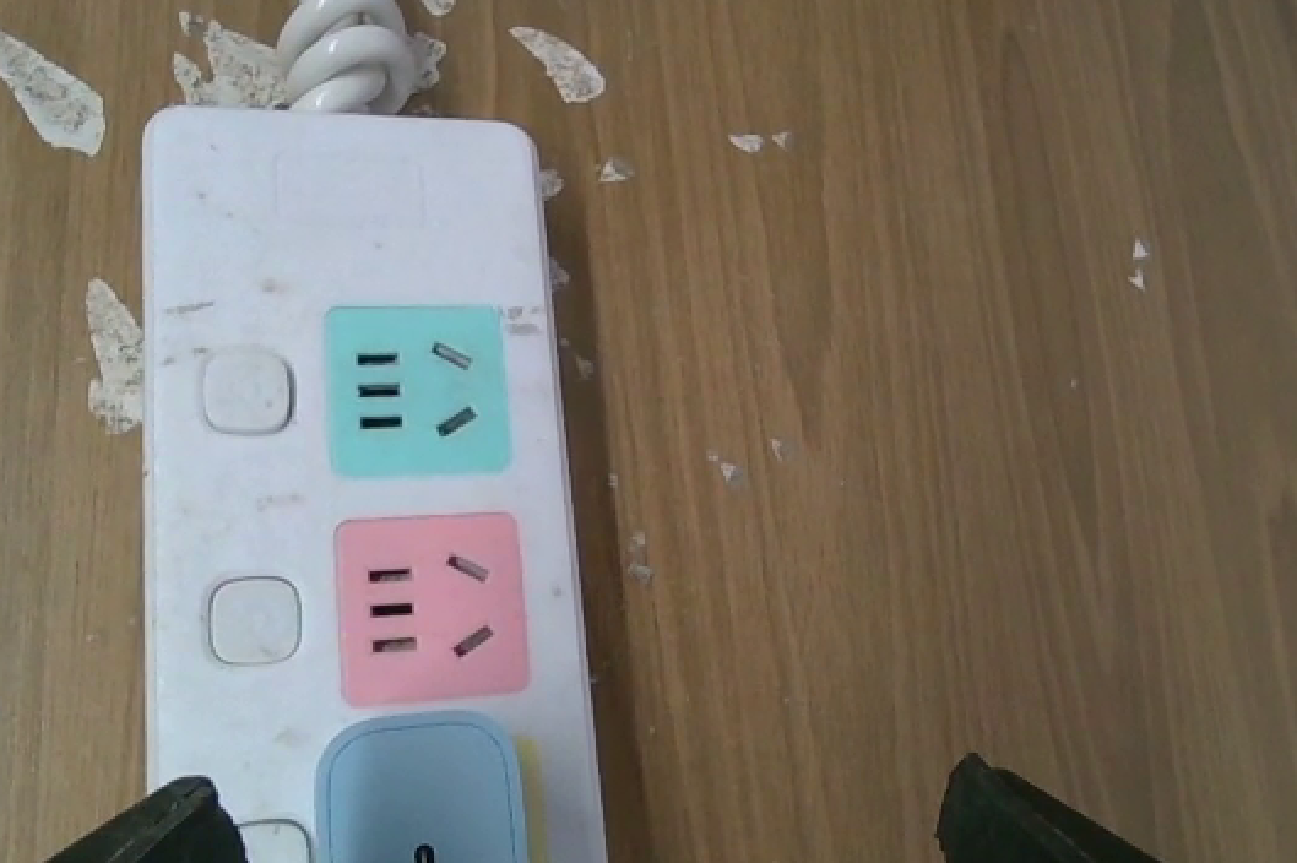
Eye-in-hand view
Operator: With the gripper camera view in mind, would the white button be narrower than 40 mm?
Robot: yes
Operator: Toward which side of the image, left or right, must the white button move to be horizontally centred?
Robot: right
